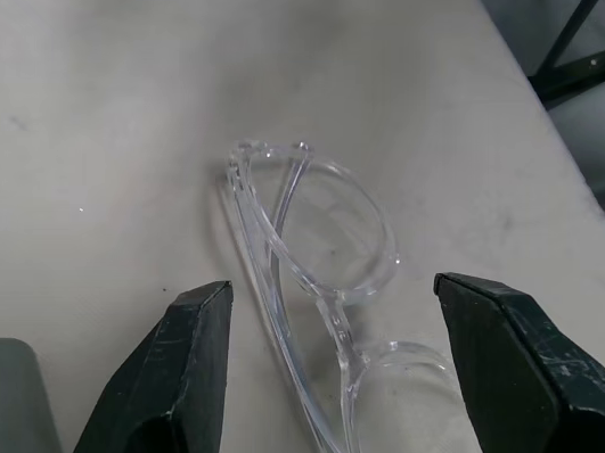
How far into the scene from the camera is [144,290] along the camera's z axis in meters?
0.13

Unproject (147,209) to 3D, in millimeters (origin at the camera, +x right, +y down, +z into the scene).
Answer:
(-48, -5, 138)

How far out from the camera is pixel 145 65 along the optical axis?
15.7cm

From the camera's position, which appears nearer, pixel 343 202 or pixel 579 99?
pixel 343 202

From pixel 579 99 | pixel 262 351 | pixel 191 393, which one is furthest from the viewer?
pixel 579 99

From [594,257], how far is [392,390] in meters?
0.08

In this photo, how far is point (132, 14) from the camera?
0.17 meters

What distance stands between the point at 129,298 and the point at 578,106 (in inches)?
15.28

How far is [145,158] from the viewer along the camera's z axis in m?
0.14

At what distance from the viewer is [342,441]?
117 millimetres

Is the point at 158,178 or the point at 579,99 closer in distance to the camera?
the point at 158,178

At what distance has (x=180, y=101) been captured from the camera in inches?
5.98

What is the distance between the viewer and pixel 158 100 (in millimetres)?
152

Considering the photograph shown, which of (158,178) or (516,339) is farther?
(158,178)

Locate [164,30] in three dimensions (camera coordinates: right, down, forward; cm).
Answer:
(-5.0, -7.1, 16.3)

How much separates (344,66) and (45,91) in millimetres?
104

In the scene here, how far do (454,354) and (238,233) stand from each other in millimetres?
69

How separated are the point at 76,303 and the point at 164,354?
6.9 centimetres

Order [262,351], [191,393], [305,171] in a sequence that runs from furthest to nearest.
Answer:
[305,171] → [262,351] → [191,393]

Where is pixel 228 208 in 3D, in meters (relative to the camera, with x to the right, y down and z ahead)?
(-0.023, -0.005, 0.140)

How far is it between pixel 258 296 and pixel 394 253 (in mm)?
43

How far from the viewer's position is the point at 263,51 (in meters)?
0.16

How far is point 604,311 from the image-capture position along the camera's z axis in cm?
13.5
